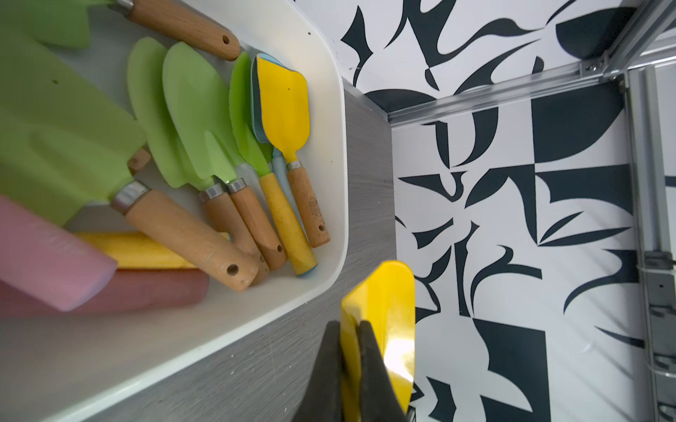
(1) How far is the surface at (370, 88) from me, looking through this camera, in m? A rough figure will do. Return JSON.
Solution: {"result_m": 0.52}
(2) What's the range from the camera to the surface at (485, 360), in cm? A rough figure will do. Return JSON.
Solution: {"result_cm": 55}
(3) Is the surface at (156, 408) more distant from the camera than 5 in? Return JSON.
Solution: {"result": true}
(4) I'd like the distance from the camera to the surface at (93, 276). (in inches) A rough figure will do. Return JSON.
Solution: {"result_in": 4}
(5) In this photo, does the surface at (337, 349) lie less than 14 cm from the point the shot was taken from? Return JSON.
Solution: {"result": true}
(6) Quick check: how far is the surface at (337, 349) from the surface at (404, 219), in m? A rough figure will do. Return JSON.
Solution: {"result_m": 0.60}
